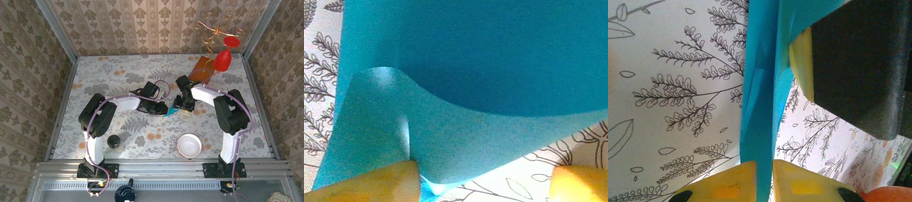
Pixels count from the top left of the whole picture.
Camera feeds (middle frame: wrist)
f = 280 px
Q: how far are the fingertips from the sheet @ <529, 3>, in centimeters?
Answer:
5.8 centimeters
